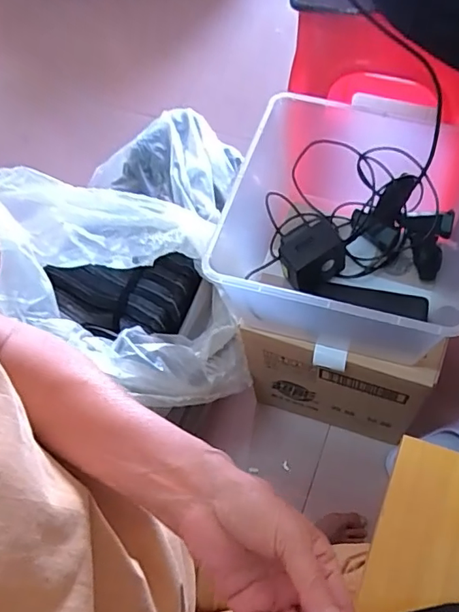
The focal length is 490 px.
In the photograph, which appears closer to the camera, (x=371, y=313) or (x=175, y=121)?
(x=371, y=313)

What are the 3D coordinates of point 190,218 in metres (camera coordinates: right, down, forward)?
(-0.045, -0.112, 0.754)

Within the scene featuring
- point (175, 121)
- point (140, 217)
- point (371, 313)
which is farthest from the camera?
point (175, 121)

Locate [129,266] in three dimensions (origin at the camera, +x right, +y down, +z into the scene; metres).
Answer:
(-0.137, -0.045, 0.785)

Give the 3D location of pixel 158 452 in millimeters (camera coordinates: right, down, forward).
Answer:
(-40, 93, 299)

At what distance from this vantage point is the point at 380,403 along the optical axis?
0.716 meters

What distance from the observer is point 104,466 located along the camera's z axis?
0.309 m

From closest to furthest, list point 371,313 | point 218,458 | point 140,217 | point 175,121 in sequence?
point 218,458 < point 371,313 < point 140,217 < point 175,121

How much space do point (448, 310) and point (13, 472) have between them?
56.8cm

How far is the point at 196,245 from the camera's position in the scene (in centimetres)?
75.4

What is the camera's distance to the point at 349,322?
543 mm

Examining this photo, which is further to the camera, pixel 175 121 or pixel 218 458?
pixel 175 121

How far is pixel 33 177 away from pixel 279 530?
0.600 m

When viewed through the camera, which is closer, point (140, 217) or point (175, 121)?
point (140, 217)

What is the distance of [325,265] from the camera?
2.172 feet

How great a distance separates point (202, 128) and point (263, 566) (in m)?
0.811

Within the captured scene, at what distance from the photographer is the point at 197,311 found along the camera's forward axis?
79.9 centimetres

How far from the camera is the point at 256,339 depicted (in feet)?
2.320

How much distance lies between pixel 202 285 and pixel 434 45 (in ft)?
1.477

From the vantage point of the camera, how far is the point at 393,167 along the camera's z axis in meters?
0.703

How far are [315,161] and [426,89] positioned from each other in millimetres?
182

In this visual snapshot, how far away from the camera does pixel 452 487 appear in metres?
0.332

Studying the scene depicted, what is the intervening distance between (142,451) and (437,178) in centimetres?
56.8
